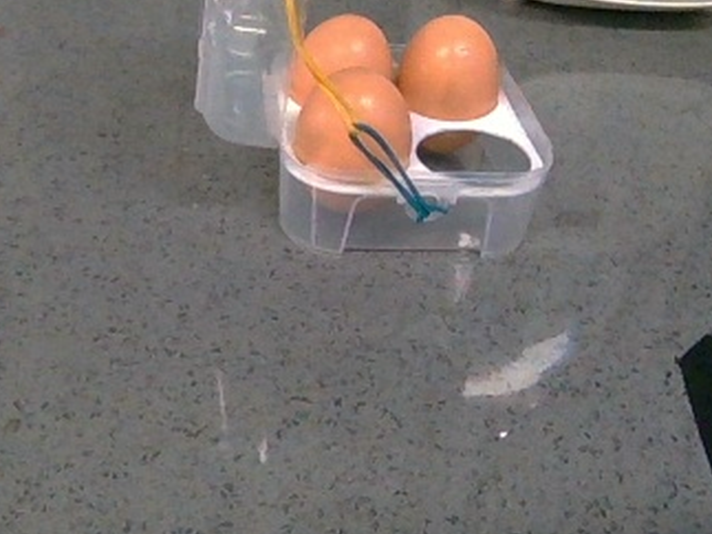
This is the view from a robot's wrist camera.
### Measure how far the box at (411, 171) is from the gripper's fingertips.
21.2 cm

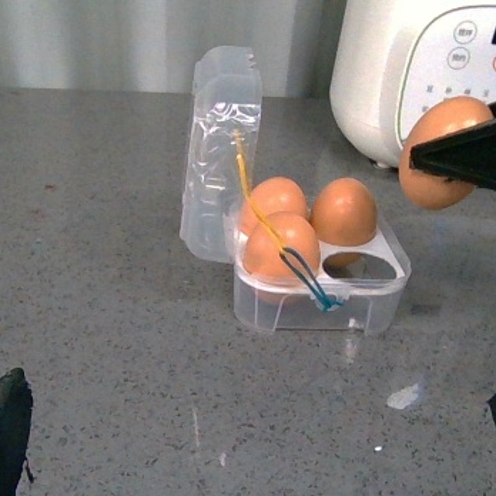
### Measure how far the egg at (441, 153) is from the gripper's fingertips.
19.7 cm

